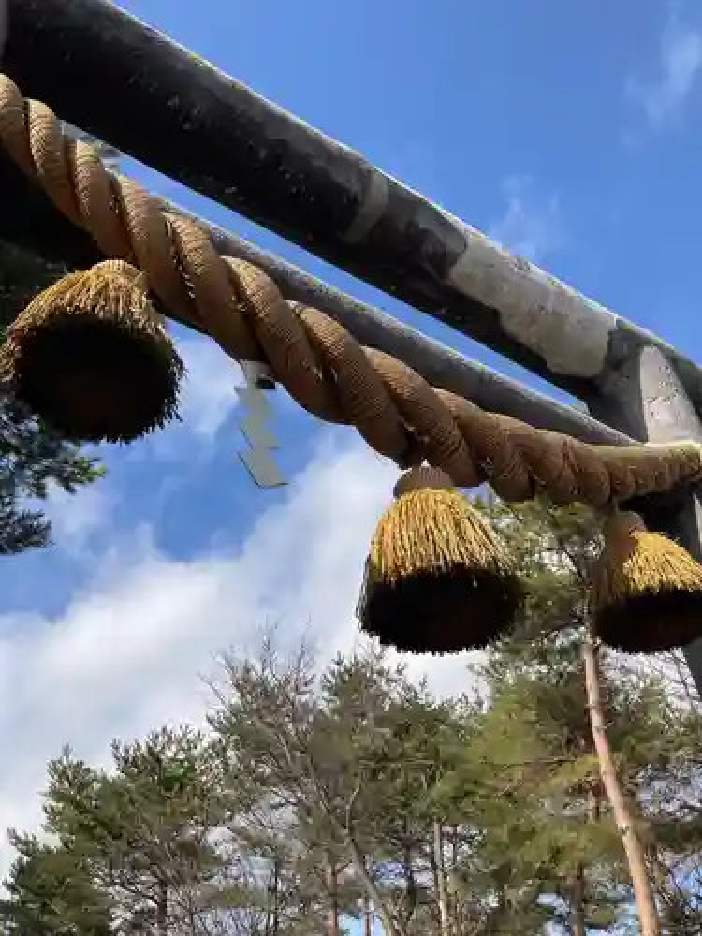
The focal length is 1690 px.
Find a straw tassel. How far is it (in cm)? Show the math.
Location: (437, 571)
Endpoints: (416, 468), (452, 652)
Apparent size = √((452 − 416)² + (652 − 468)²) = 187 px
Physical size ≈ 48.0 cm
Depth = focal length × physical size / apparent size = 1690 × 48.0 / 187 = 433.8 cm
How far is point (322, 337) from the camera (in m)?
4.25
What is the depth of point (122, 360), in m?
3.92
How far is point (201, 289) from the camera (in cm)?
411.9
